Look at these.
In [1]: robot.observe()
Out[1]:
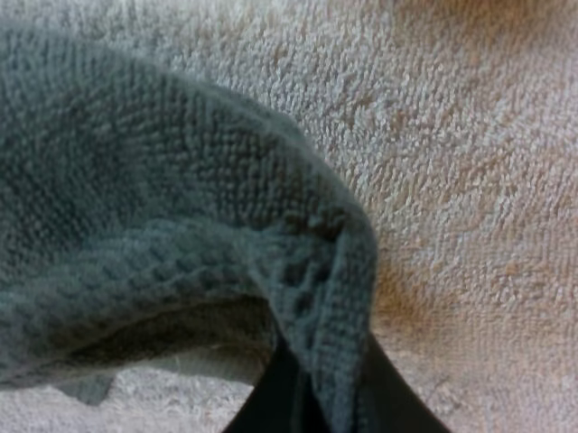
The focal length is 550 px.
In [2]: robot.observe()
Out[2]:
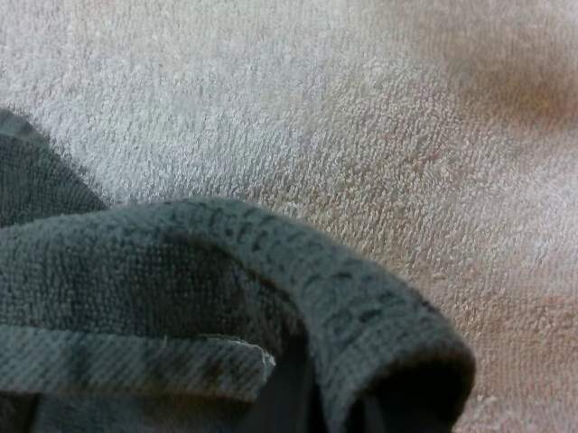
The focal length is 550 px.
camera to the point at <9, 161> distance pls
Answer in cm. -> 21.5 cm
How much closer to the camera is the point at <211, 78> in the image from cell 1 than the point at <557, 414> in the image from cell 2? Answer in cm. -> 3.7 cm
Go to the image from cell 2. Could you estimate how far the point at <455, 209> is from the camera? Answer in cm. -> 22.3 cm
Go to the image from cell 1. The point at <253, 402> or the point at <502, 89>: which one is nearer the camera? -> the point at <253, 402>
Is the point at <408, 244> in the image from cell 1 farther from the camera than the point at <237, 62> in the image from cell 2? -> no
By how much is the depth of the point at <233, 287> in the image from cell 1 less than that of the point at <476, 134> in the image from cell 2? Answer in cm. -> 8.5 cm
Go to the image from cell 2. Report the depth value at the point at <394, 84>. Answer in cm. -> 22.7 cm
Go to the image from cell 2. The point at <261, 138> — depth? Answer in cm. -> 22.6 cm
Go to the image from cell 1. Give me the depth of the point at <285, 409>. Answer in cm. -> 6.9 cm
